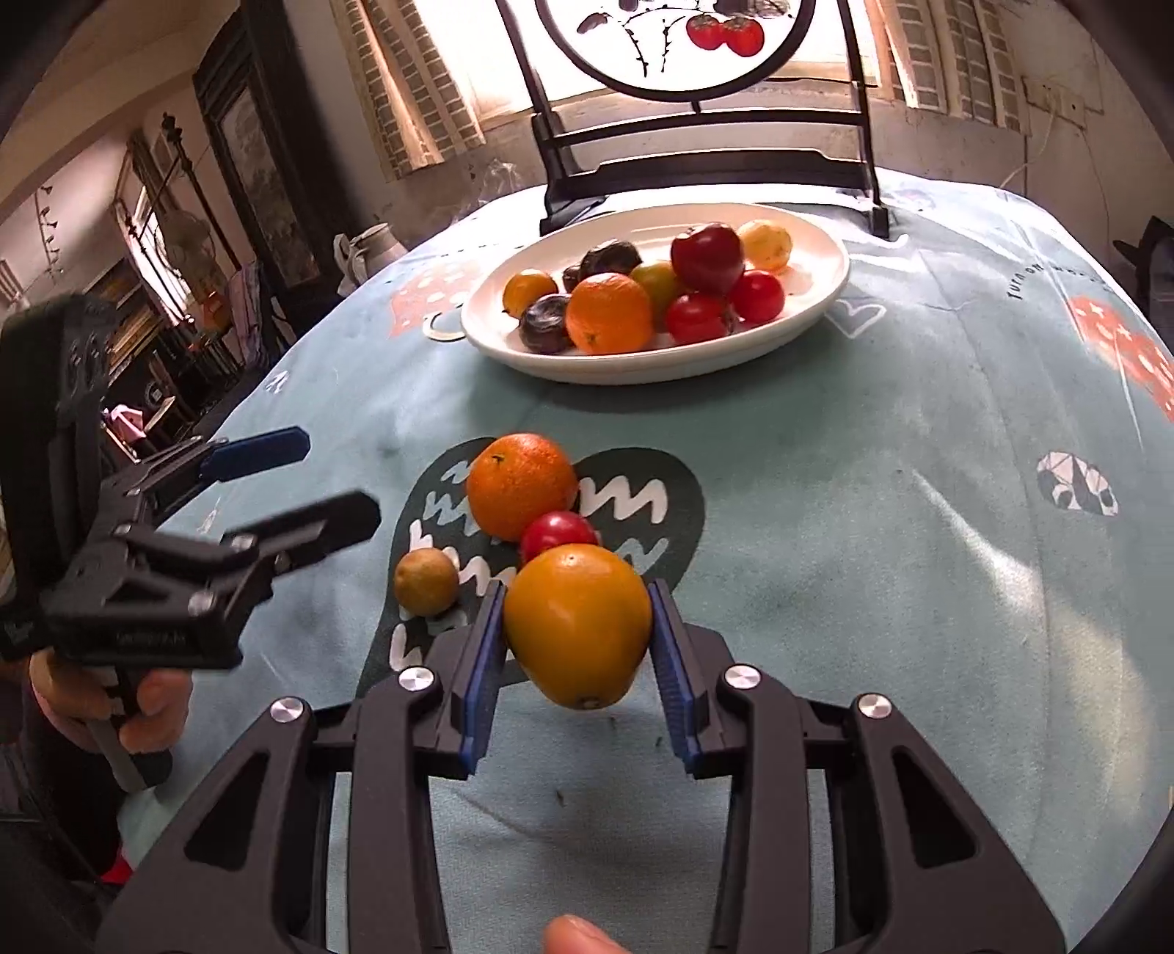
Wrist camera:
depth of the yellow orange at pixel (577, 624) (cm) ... 9
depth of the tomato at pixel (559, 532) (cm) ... 15
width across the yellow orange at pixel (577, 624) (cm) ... 4
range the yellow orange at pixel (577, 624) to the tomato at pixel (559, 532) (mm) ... 58
